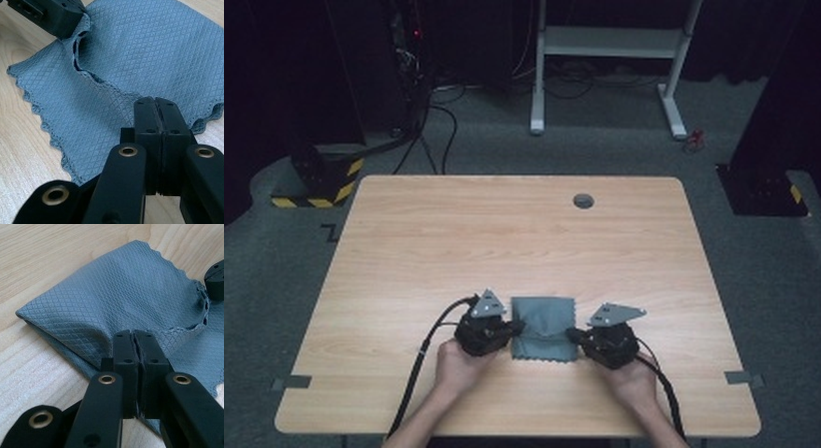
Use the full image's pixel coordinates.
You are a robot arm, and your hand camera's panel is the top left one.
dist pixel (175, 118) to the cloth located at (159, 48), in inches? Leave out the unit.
2.4
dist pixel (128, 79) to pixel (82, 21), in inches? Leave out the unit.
1.9
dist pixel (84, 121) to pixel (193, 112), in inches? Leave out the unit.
2.2
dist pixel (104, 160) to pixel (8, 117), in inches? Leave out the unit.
3.0
